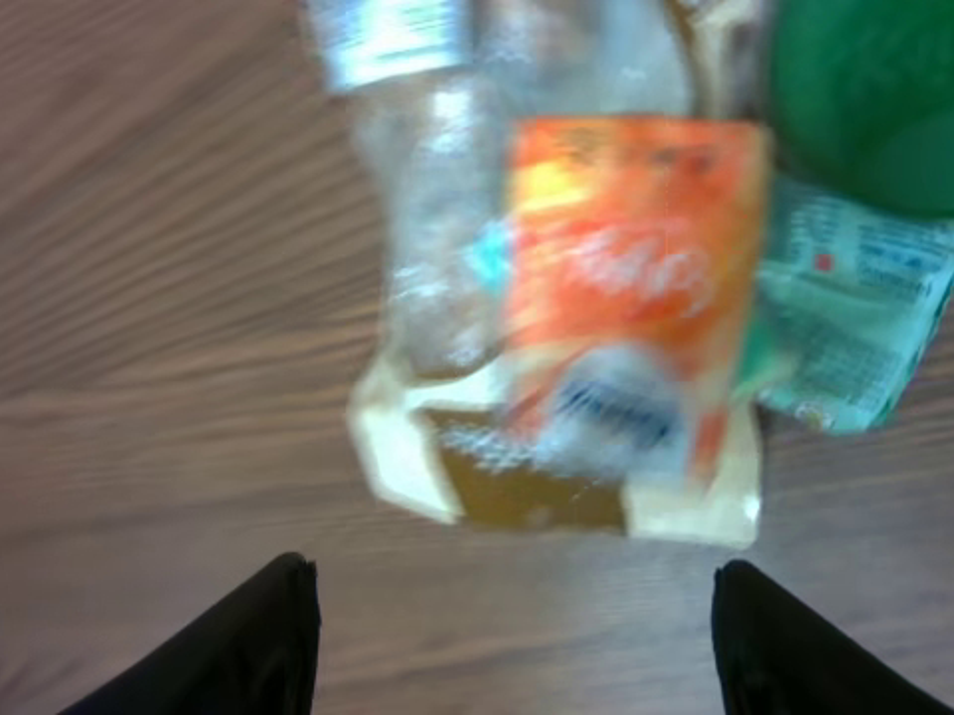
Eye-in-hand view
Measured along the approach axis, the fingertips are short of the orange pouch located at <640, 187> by 6 centimetres.
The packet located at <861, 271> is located 13 centimetres from the end effector's fingertips.
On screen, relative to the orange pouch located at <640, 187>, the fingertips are lower.
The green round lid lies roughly 11 centimetres from the fingertips.
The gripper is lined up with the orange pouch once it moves 2 centimetres right and 5 centimetres up.
